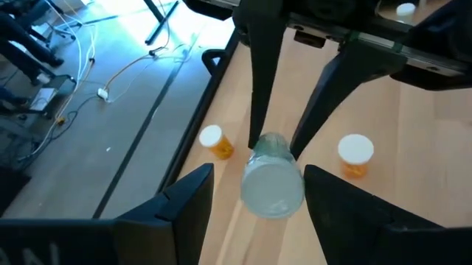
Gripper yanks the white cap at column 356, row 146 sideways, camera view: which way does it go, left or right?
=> left
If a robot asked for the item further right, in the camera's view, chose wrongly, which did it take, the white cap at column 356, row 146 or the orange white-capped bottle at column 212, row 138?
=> the orange white-capped bottle
